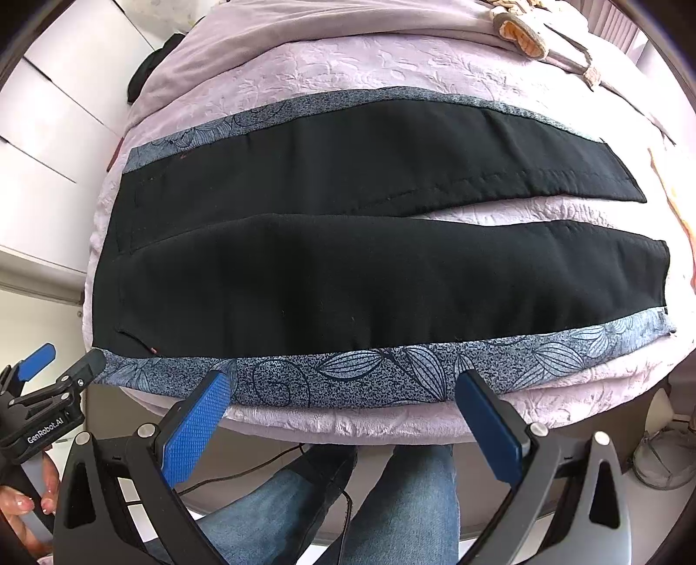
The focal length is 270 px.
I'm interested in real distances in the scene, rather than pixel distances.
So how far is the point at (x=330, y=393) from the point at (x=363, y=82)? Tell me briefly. Estimated: 405 millimetres.
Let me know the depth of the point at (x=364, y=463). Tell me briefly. 791 millimetres.
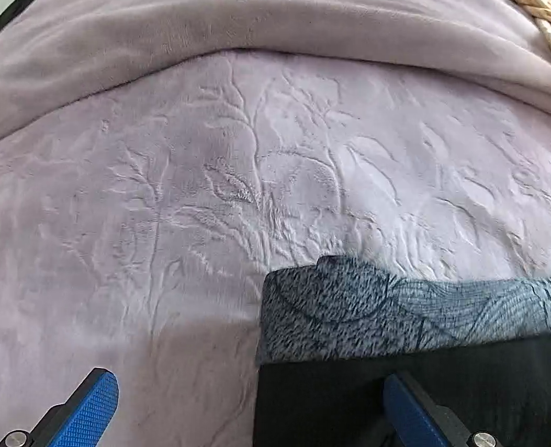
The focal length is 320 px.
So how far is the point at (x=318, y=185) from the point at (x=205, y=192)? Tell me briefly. Estimated: 63 millimetres.
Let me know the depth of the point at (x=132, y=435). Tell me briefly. 122 millimetres.
